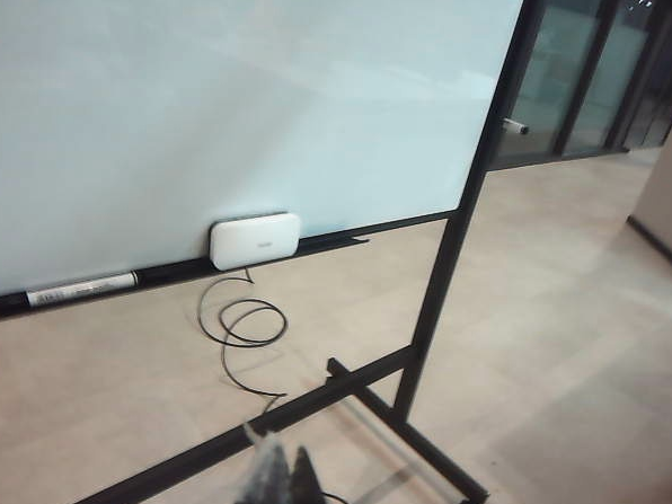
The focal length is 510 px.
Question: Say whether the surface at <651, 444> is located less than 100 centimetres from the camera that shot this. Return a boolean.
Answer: false

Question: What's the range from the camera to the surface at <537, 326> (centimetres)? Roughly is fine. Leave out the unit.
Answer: 200

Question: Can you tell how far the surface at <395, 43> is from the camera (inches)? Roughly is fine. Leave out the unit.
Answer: 28

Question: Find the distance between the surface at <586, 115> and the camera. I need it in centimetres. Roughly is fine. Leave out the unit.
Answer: 443

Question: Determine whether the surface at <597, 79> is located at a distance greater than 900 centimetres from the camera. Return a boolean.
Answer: false

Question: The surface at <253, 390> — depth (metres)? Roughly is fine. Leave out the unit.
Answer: 1.42

